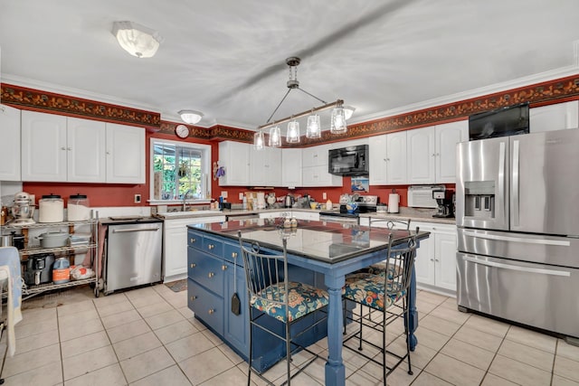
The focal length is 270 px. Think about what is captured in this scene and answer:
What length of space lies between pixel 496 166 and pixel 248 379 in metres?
2.93

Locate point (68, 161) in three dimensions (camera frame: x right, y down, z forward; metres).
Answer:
(-2.79, -0.40, 3.40)

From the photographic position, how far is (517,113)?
9.21 feet

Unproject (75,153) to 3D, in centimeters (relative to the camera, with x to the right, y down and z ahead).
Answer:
(-274, -51, 346)

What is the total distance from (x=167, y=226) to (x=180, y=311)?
1.34m

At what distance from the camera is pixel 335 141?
17.0ft

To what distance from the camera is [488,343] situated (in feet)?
7.68

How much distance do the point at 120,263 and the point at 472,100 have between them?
495 centimetres

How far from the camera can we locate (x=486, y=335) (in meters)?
2.46

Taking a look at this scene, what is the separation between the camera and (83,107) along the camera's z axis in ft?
11.5

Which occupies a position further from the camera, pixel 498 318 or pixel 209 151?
pixel 209 151

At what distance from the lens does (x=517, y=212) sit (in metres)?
2.59

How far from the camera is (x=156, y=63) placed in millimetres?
2709

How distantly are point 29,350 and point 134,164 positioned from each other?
2.41 m

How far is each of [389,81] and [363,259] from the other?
237 cm

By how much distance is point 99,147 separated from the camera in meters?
3.64

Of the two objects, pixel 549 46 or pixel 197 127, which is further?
pixel 197 127

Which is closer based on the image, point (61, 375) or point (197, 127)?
point (61, 375)

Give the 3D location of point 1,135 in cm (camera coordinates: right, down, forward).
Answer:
(-308, -62, 289)

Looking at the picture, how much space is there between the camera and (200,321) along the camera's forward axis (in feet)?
8.84

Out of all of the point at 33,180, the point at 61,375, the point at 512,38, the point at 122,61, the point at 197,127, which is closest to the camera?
the point at 61,375

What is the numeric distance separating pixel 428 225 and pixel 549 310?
1.33 m

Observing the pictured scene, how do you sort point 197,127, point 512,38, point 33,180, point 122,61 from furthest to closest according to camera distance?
1. point 197,127
2. point 33,180
3. point 122,61
4. point 512,38
